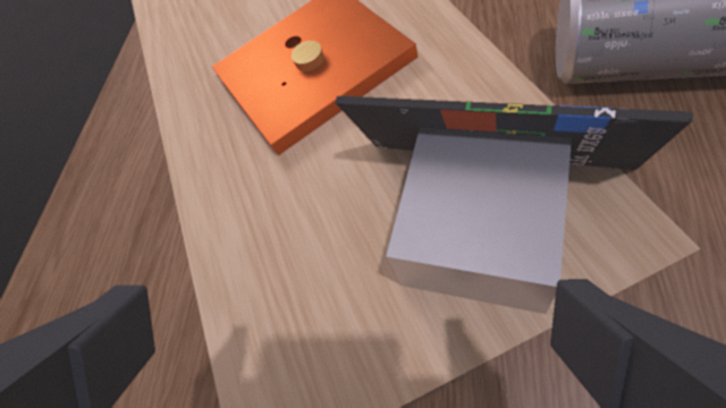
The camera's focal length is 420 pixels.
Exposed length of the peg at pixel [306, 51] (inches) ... 0.3 inches
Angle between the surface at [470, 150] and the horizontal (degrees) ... 0 degrees
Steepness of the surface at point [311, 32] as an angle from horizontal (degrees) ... 0 degrees
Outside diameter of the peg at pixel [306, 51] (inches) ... 1.0 inches
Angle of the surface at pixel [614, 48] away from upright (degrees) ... 21 degrees
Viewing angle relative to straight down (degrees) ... 32 degrees
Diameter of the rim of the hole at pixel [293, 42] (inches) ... 0.6 inches
